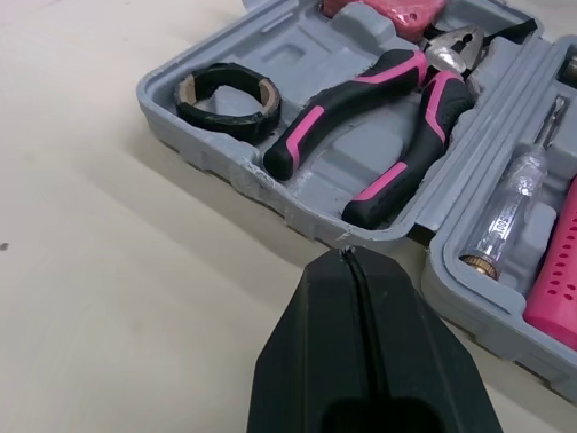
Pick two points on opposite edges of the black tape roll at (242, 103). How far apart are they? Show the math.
Actual size ≈ 4.4 cm
Opposite edges: (178, 83), (279, 115)
Size in the image = √((279 − 178)² + (115 − 83)²) = 106 px
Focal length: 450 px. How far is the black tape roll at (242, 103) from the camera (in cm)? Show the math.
Depth = focal length × actual size / size in the image = 450 × 4.4 / 106 = 18.7 cm
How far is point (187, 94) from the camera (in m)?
0.184
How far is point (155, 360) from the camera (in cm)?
13.5
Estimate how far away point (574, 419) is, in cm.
13.7
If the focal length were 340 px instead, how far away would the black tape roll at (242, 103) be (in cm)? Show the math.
Depth = focal length × actual size / size in the image = 340 × 4.4 / 106 = 14.1 cm
